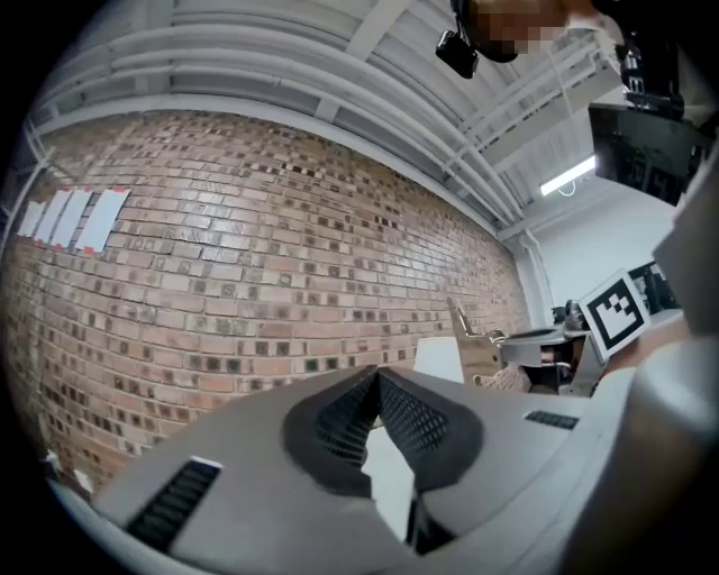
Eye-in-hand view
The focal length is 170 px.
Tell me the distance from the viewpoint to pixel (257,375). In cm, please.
It's roughly 44.2 centimeters from the lens.
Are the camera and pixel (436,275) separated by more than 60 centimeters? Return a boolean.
True
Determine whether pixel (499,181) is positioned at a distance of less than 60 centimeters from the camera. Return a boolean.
False
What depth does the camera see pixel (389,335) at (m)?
Maybe 0.728 meters.
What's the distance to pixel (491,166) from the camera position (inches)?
It's 52.4 inches away.
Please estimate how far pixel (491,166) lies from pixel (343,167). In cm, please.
About 160.8 centimeters.
